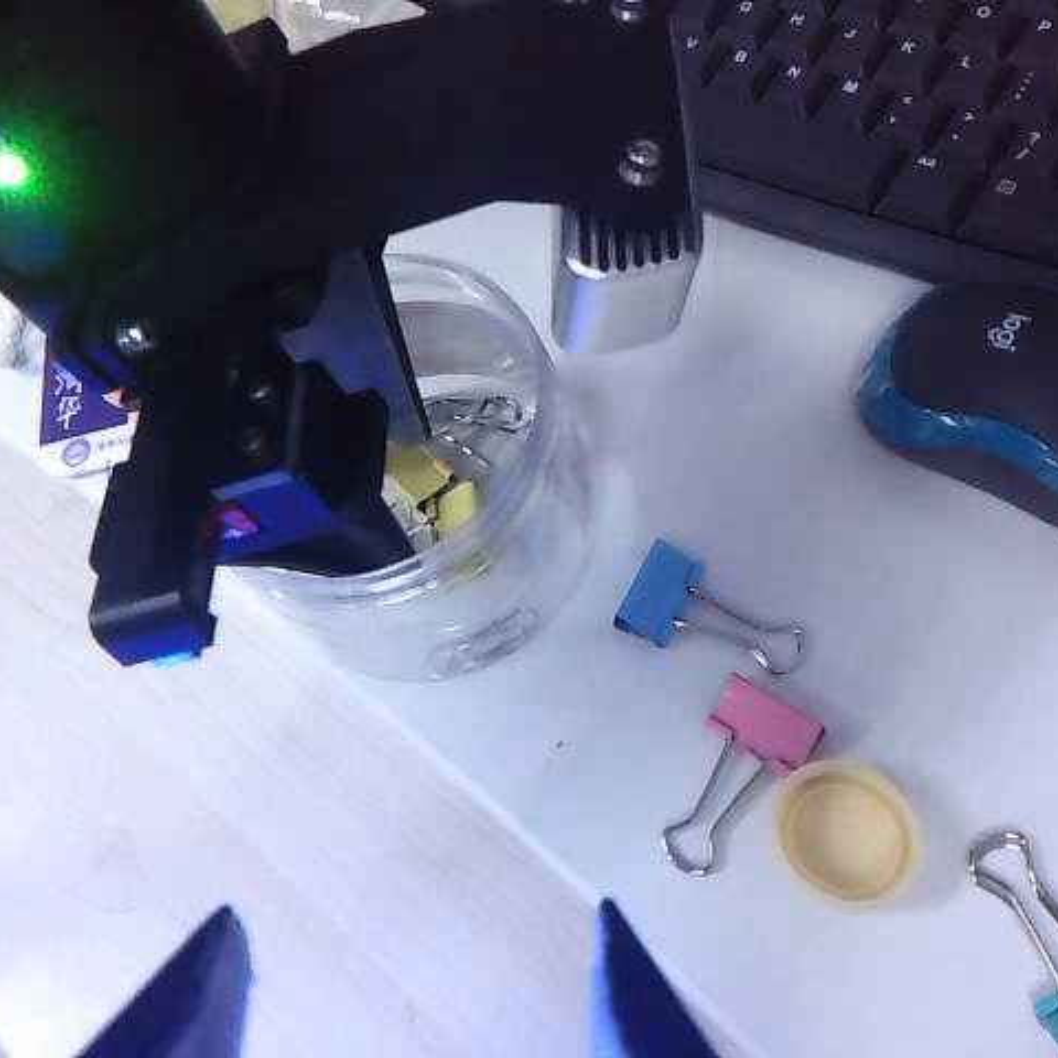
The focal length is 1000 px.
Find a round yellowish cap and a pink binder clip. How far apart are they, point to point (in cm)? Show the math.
Round yellowish cap: at (847, 827), depth ≈ 23.8 cm
Pink binder clip: at (783, 737), depth ≈ 24.7 cm
Gap across the image ≈ 2.3 cm
Depth gap = 24.7 − 23.8 = 0.9 cm
Straight-line distance = √(gap across the image² + depth gap²) = √(2.3² + 0.9²) = 2.5 cm
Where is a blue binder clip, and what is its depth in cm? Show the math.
Position in the image: (666, 585)
Edges: (633, 580), (797, 666)
Span in the image = √((797 − 633)² + (666 − 580)²) = 185 px
True span ≈ 4.8 cm
Distance from the camera = focal length × true span / span in the image = 1000 × 4.8 / 185 = 25.9 cm
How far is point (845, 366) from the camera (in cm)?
29.9
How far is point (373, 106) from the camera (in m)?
0.166
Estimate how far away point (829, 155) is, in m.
0.310
